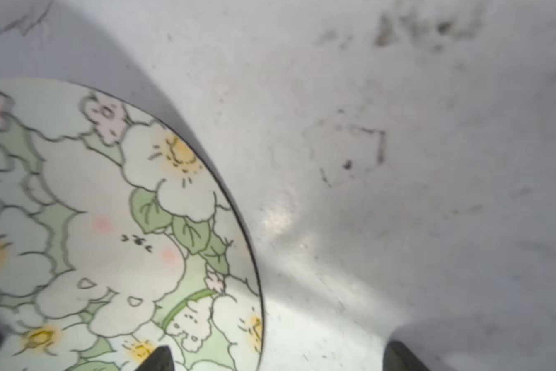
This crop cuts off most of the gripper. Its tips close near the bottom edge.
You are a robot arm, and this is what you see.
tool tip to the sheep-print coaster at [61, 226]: 10.1 centimeters
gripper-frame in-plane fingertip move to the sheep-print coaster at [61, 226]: left: 9.0 centimeters / up: 2.8 centimeters
